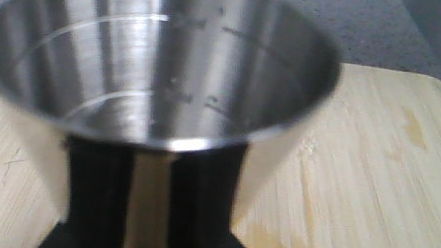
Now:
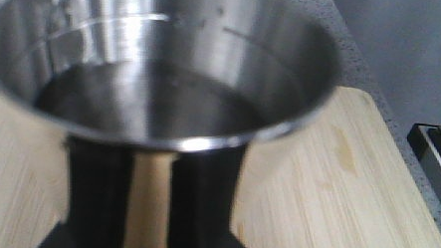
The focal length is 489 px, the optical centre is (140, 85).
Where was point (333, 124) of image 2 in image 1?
[403, 105]
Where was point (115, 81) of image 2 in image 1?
moved
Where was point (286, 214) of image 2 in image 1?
[352, 178]
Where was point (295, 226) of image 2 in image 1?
[361, 189]
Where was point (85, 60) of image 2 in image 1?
moved
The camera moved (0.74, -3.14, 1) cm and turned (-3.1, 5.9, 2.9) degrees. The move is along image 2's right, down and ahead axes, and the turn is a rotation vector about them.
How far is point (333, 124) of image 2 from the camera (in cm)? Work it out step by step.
In image 1: (403, 105)
Lens distortion: small
Corrected for the turn = (403, 105) rotated by (3.1, -5.9, -2.9) degrees = (341, 67)
Parallax in y = 67 − 124 = -57 px
Pixels from centre = 67 − 85 = -18 px
Depth = (focal length × move down − pixels from centre × move ahead) ÷ parallax = (489 × (-3.14) − (-18) × 1) ÷ (-57) = (-1535.46 − (-18)) ÷ (-57) = -1517.46 ÷ (-57) = 26.6 cm
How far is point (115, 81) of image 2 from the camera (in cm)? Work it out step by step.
In image 1: it moved, so can't triangulate
Depth by eye ≈ 12.3 cm
